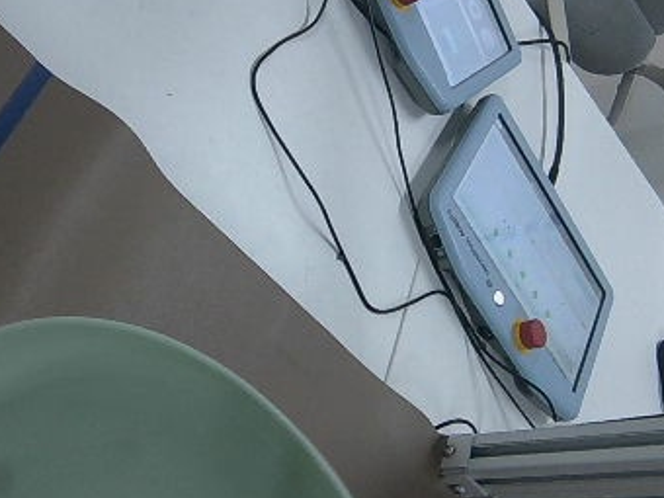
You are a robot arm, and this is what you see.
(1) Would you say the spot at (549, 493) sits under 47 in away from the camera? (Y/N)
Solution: Y.
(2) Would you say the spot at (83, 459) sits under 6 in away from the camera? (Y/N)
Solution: N.
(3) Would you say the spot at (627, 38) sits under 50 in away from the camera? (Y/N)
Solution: N.
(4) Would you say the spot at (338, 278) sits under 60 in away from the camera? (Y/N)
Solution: Y.
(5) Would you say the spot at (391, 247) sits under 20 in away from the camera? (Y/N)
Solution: N.
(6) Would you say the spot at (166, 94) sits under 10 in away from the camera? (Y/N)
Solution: N.
